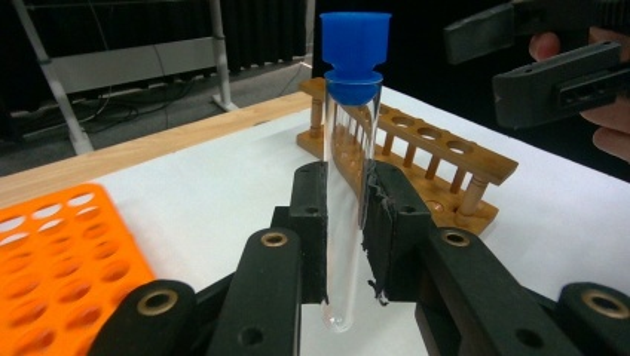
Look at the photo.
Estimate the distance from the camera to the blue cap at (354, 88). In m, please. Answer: 0.066 m
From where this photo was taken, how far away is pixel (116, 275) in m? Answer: 0.209 m
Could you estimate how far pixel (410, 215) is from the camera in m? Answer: 0.072 m
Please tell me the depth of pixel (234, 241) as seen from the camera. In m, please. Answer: 0.292 m
